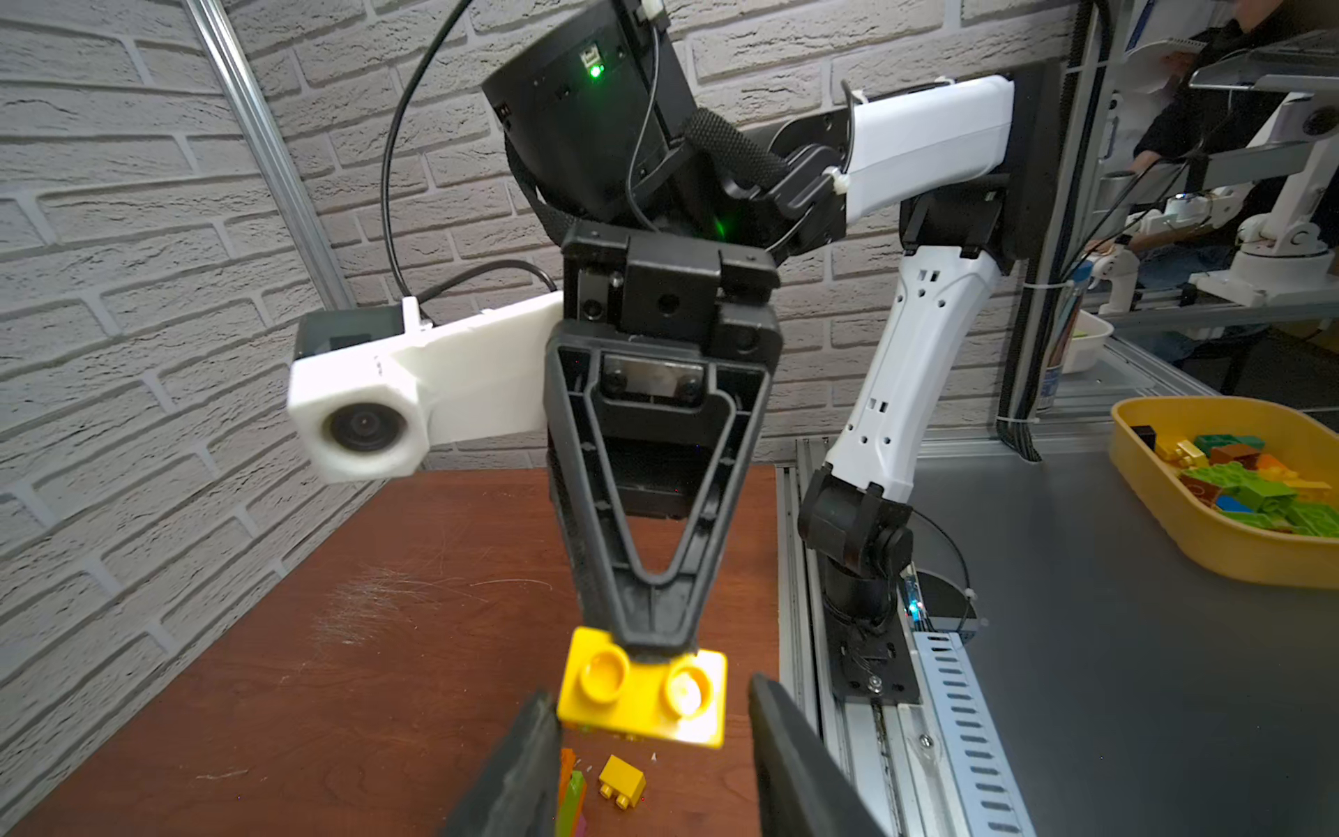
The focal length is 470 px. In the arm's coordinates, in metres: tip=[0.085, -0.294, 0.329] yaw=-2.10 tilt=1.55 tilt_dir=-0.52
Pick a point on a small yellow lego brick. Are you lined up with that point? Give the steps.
Small yellow lego brick: at (621, 695)
Spot straight below the gripper: (659, 697)
Gap right in the image ≈ -0.007 m
Gap up in the image ≈ -0.004 m
Image right, in the arm's axes = (cos(yaw), sin(yaw)) = (cos(-2.10), sin(-2.10)) = (-0.505, -0.863)
Image up, in the arm's axes = (-sin(yaw), cos(yaw)) = (0.863, -0.505)
Move = gap right * image right + gap up * image up = -0.007 * (-0.505, -0.863) + (-0.004) * (0.863, -0.505) = (0.000, 0.008) m
Goal = tip + move = (0.085, -0.294) + (0.000, 0.008) = (0.085, -0.286) m
Distance to move = sqrt(0.000^2 + 0.008^2) = 0.008 m
Lined up (within 0.02 m)? 0.008 < 0.02, so yes
